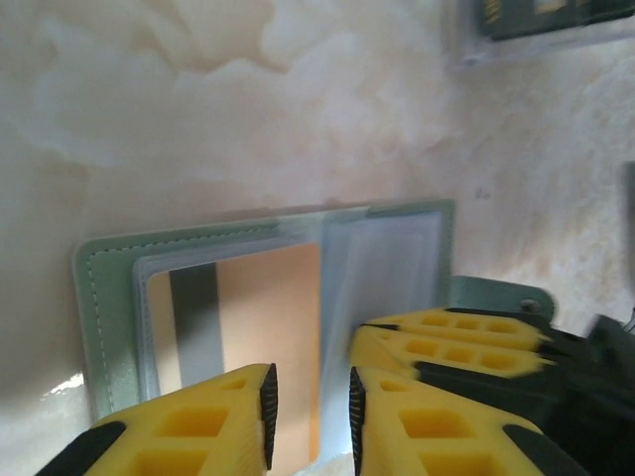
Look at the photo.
From this vantage point, how far off is the tan credit card at 268,327, in meters?
Answer: 0.12
In terms of distance from the camera, by what margin does pixel 448,223 exceed pixel 324,407, in meters?
Answer: 0.04
closest to cam between pixel 435,59 and pixel 252,111?
Answer: pixel 252,111
What is the Euclidean distance between the tan credit card at 268,327 and pixel 103,271, in meters?
Answer: 0.05
How far from the camera would you say pixel 459,200 is, in meters?
Answer: 0.20
